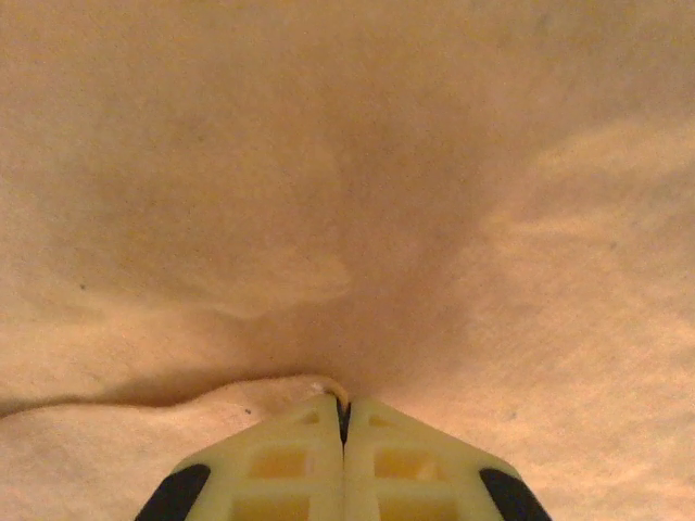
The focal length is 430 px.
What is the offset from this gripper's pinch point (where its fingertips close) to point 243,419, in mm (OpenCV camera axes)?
(-23, 1, 4)

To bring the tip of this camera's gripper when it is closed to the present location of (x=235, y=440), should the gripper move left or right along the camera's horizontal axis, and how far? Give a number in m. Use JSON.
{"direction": "left", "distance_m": 0.018}

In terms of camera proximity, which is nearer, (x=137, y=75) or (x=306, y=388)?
(x=137, y=75)

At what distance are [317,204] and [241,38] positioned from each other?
3.1 centimetres

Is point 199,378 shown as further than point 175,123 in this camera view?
Yes

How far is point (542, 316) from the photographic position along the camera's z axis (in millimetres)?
97

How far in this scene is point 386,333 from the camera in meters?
0.095

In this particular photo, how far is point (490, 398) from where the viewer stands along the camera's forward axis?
10.5 centimetres

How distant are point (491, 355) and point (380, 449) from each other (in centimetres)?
4.1

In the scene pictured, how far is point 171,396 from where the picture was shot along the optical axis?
0.313 ft

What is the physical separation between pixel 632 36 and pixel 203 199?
0.083 meters

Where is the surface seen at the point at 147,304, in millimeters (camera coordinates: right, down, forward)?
(-39, 8, 86)

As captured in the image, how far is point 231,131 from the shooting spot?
75 mm

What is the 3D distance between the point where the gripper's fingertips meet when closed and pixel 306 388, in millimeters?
11

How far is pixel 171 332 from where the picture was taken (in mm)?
89

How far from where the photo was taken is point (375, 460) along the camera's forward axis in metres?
0.071

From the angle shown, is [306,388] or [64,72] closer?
[64,72]

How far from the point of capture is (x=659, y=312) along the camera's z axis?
10.0 centimetres

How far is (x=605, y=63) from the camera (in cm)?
7.7

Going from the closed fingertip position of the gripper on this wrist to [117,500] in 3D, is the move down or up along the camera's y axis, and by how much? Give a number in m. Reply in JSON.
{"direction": "down", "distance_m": 0.025}

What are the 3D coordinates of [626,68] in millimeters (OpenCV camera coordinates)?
(52, -36, 77)

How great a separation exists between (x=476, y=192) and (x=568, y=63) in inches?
1.08

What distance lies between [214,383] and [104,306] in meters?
0.028

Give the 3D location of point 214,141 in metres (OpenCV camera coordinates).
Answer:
(-0.022, -0.022, 0.075)

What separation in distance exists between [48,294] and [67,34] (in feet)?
0.157
